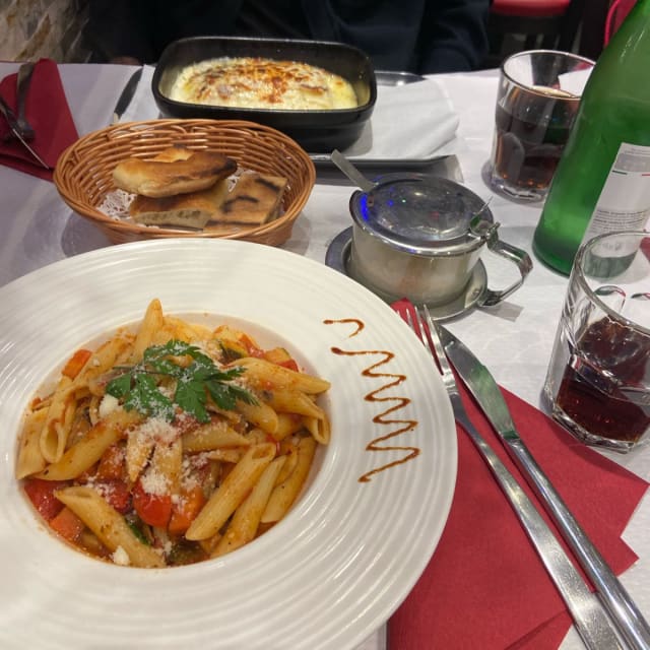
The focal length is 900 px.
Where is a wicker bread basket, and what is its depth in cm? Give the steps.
Location: (194, 134)
Edge pixels: (54, 171), (314, 173)
Apparent size = √((314 − 54)² + (173 − 171)²) = 260 px
Physical size ≈ 20.4 cm
Distance from the camera = focal length × physical size ÷ apparent size = 900 × 20.4 ÷ 260 = 70.6 cm
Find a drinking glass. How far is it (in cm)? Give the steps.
Location: (533, 120)
Edge pixels: (511, 197), (555, 51)
Apparent size = √((555 − 511)² + (197 − 51)²) = 152 px
Physical size ≈ 12.5 cm
Distance from the camera = focal length × physical size ÷ apparent size = 900 × 12.5 ÷ 152 = 74.0 cm
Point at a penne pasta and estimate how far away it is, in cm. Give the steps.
Location: (171, 443)
Edge pixels: (18, 479), (320, 409)
Apparent size = √((320 − 18)² + (479 − 409)²) = 310 px
Physical size ≈ 18.0 cm
Distance from the camera = focal length × physical size ÷ apparent size = 900 × 18.0 ÷ 310 = 52.3 cm
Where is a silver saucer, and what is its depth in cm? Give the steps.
Location: (437, 311)
Edge pixels: (327, 252), (479, 301)
Apparent size = √((479 − 327)² + (301 − 252)²) = 160 px
Physical size ≈ 11.8 cm
Distance from the camera = focal length × physical size ÷ apparent size = 900 × 11.8 ÷ 160 = 66.4 cm
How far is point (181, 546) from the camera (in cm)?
51.0
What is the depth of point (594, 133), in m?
0.613
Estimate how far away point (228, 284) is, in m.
0.598
